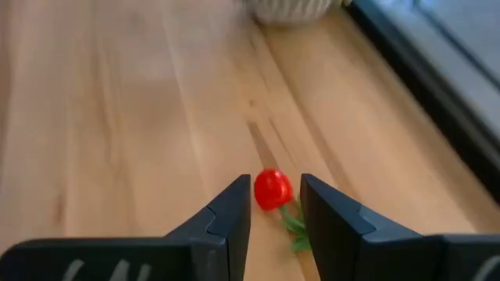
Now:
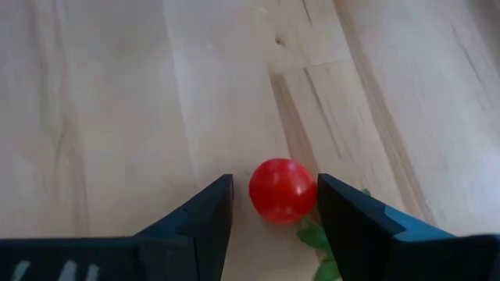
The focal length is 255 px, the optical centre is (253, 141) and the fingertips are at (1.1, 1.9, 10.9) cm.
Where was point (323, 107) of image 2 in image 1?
[283, 141]
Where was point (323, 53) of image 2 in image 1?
[280, 108]
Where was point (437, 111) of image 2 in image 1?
[357, 138]
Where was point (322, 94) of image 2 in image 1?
[281, 133]
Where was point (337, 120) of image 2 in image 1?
[293, 148]
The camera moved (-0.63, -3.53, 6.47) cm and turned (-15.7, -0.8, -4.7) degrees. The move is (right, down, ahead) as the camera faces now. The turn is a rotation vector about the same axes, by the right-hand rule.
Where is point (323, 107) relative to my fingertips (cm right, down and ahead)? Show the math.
In image 1: (283, 141)
Lens distortion: small
Corrected for the turn = (283, 141) rotated by (15.7, 0.8, 4.7) degrees = (291, 72)
Disparity in y = 72 − 107 = -35 px
Pixels from centre = 72 − 141 = -69 px
Depth = (focal length × move down − pixels from centre × move ahead) / disparity = (255 × (-3.53) − (-69) × 6.47) / (-35) = (-900.15 − (-446.43)) / (-35) = -453.72 / (-35) = 13.0 cm
Right of the camera = (x − centre x) × depth / focal length = (323 − 253) × 13.0 / 255 = 3.6 cm
Down from the camera = (y − centre y) × depth / focal length = (107 − 141) × 13.0 / 255 = -1.7 cm
Offset = (right, down, depth) − fingertips = (3.6, -1.7, 13.0) − (1.1, 1.9, 10.9) = (2.5, -3.6, 2.1) cm
Is that point where the fingertips would close? no
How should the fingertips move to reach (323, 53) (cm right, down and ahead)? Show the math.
In image 1: (280, 108)
Lens distortion: small
Corrected for the turn = (280, 108) rotated by (15.7, 0.8, 4.7) degrees = (292, 35)
Disparity in x = 292 − 323 = -31 px
Pixels from centre = 292 − 253 = 39 px
Depth = (focal length × move right − pixels from centre × move ahead) / disparity = (255 × (-0.63) − 39 × 6.47) / (-31) = (-160.65 − 252.33) / (-31) = -412.98 / (-31) = 13.3 cm
Right of the camera = (x − centre x) × depth / focal length = (323 − 253) × 13.3 / 255 = 3.7 cm
Down from the camera = (y − centre y) × depth / focal length = (53 − 141) × 13.3 / 255 = -4.6 cm
Offset = (right, down, depth) − fingertips = (3.7, -4.6, 13.3) − (1.1, 1.9, 10.9) = (2.6, -6.5, 2.4) cm
Is that point where the fingertips would close? no
